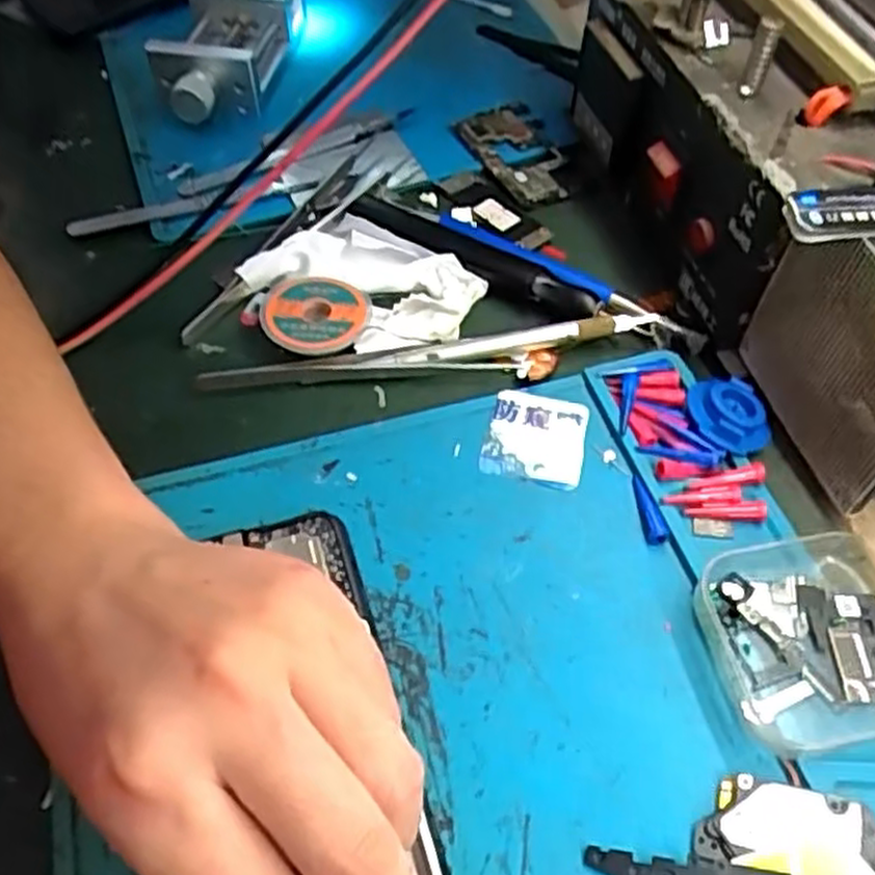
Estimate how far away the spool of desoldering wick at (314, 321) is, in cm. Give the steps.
Opposite edges: (259, 315), (369, 315)
True size ~ 4.6 cm
Size in the image = 369 - 259 = 110 px
Focal length ~ 810 px
Distance = focal length * true size / size in the image = 810 * 4.6 / 110 = 33.9 cm
